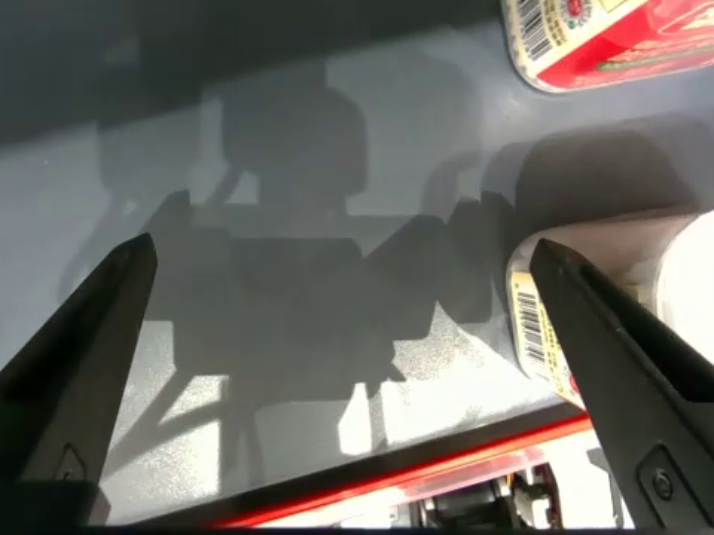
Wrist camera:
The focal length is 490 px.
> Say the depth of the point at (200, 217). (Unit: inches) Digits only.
6.4
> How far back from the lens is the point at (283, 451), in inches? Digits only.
6.5
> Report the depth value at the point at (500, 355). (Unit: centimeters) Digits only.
17.4
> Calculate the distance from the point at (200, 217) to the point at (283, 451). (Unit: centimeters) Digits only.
8.5
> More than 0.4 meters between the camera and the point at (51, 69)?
No
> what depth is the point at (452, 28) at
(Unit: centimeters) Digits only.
17.1
